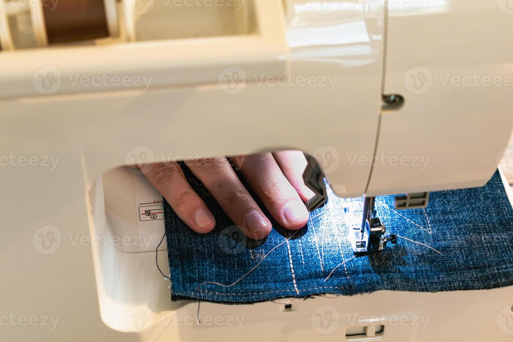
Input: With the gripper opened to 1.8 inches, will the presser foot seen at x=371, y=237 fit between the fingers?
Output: Yes.
